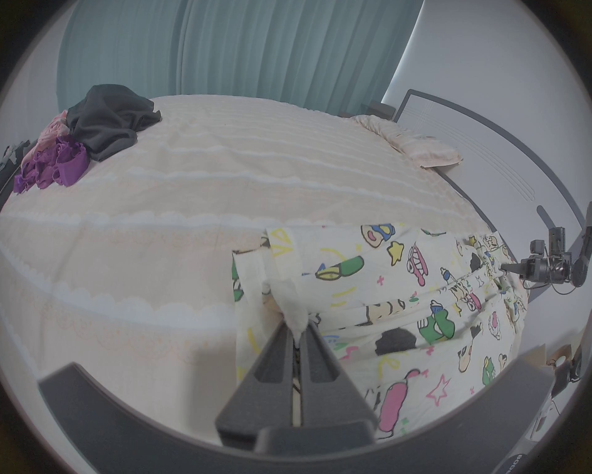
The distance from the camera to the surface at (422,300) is 4.5in.
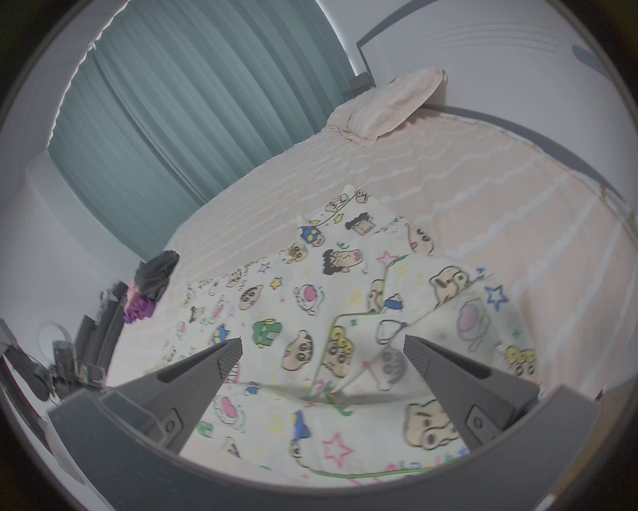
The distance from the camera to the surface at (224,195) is 40.9in.
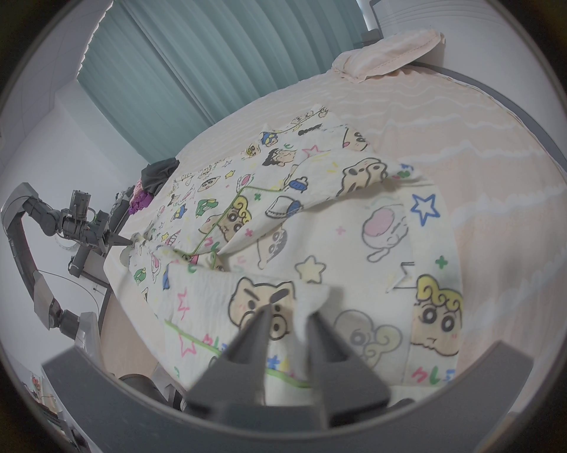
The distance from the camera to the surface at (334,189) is 4.8in.
